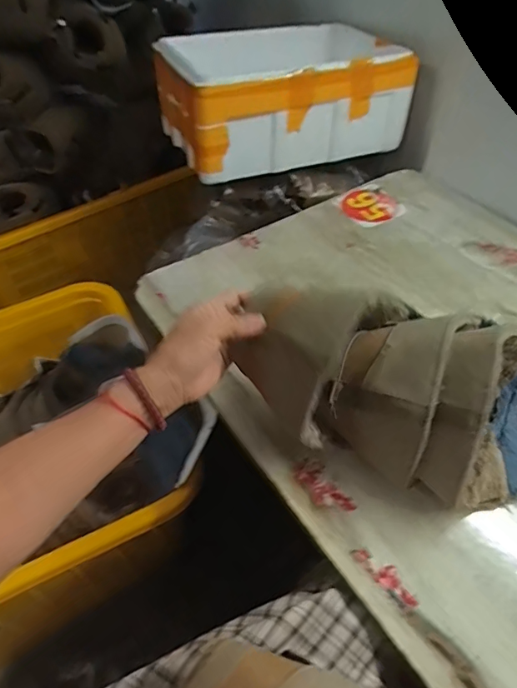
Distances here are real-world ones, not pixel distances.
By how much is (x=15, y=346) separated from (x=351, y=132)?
2.459ft

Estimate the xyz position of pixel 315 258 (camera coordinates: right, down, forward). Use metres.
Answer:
(0.090, -0.135, 0.751)

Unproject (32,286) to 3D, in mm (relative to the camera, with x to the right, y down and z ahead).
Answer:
(-603, -152, 1263)

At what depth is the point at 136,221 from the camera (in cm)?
147.2

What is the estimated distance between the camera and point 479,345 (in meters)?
0.415

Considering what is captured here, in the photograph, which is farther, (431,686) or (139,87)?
(139,87)

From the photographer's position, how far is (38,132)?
103.9cm

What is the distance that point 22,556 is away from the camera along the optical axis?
35.0 cm

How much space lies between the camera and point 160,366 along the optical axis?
1.343ft

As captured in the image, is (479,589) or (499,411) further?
(499,411)

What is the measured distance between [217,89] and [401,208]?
1.221ft

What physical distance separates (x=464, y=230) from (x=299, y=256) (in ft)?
0.950

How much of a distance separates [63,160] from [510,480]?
1081 millimetres

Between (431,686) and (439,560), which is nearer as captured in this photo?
(431,686)

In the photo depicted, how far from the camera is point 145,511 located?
2.010 feet

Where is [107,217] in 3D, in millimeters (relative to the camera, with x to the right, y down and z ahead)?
(-444, -370, 1389)

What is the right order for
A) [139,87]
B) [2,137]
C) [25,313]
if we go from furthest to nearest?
[139,87], [2,137], [25,313]

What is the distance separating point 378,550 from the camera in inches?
17.67

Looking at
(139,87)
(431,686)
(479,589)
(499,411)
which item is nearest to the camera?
(431,686)

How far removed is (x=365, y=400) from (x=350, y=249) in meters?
0.388

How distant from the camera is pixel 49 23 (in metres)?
0.859

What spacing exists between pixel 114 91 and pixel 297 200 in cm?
54.6

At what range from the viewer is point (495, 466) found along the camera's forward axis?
485mm
